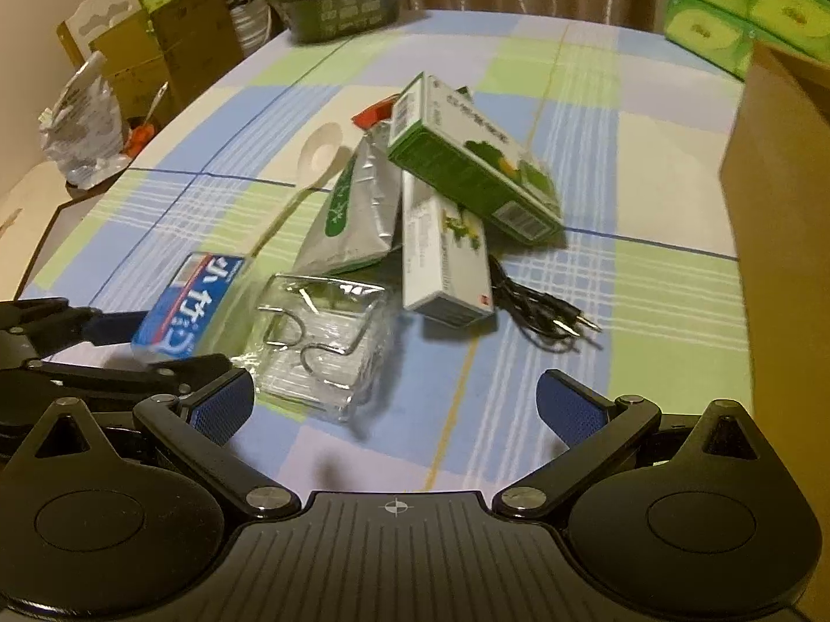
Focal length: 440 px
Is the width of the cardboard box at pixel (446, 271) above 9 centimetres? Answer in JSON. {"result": false}
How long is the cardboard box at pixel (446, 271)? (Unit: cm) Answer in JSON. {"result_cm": 6.7}
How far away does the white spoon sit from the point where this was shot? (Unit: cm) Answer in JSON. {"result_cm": 35.6}
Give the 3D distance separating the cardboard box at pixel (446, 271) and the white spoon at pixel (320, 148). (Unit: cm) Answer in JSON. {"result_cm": 20.0}
